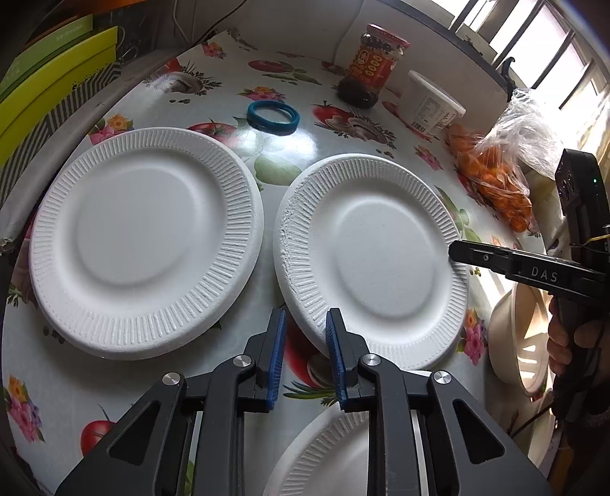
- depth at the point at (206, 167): 15.7 centimeters
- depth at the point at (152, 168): 14.4 centimeters
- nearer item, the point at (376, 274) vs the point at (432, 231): the point at (376, 274)
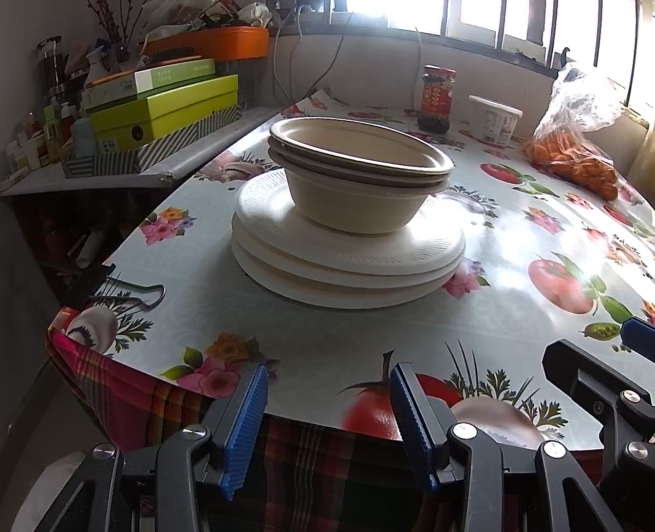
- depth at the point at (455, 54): 58.5 centimeters
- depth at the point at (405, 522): 10.9 centimeters
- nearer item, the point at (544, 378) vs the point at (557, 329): the point at (544, 378)
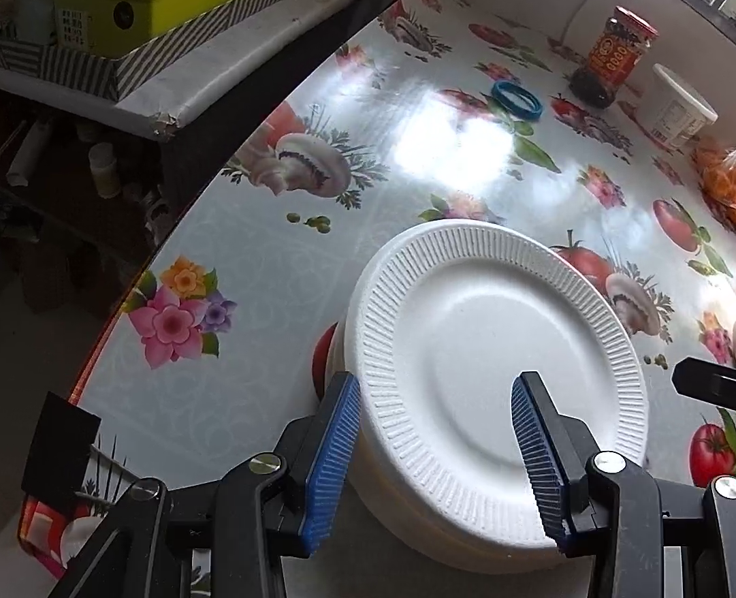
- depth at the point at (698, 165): 45.3 centimeters
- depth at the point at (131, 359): 17.1 centimeters
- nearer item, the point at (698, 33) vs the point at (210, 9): the point at (210, 9)
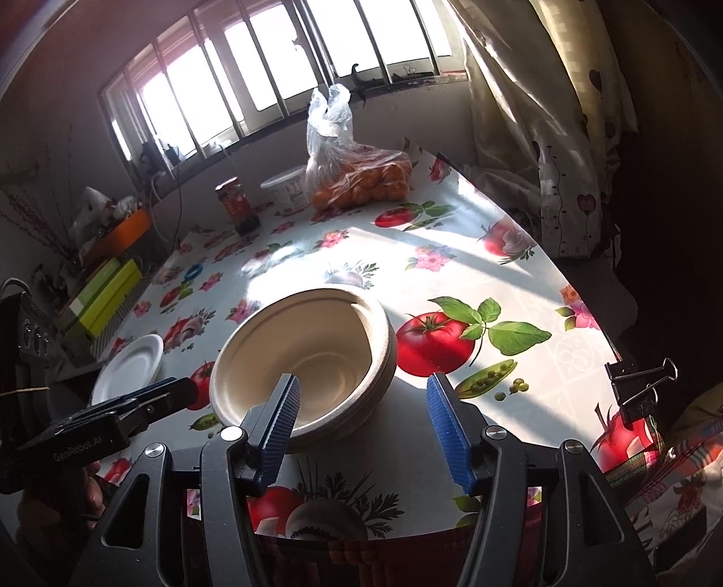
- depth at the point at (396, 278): 29.9 centimeters
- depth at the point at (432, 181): 46.8 centimeters
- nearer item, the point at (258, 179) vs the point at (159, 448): the point at (159, 448)
